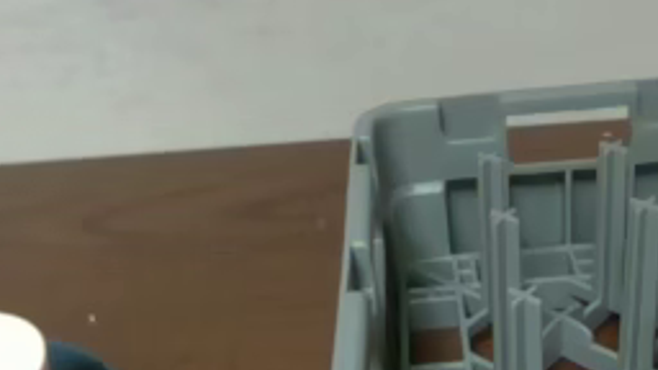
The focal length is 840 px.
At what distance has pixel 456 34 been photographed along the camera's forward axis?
577 millimetres

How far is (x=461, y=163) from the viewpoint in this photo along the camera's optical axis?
1.341 ft

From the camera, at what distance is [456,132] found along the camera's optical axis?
15.86 inches

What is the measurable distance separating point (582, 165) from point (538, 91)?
4.3 centimetres

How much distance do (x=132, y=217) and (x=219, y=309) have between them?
0.454 ft

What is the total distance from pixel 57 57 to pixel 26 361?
1.250 feet

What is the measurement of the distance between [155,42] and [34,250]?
0.556 feet

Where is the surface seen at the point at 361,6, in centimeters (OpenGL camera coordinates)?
(2.4, 12.0, -57.7)

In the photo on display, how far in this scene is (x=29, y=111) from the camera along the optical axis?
63.9cm

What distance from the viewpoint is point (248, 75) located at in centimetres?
60.8

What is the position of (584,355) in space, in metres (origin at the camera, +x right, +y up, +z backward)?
(0.112, -0.074, -0.351)

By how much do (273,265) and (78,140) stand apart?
240 millimetres

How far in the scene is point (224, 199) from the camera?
559mm

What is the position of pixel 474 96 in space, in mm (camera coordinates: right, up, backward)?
(70, 42, -397)

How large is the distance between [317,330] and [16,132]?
0.34 metres

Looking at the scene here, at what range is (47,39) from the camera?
24.14 inches

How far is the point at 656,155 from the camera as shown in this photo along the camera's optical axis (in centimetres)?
39.5

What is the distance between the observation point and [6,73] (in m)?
0.63
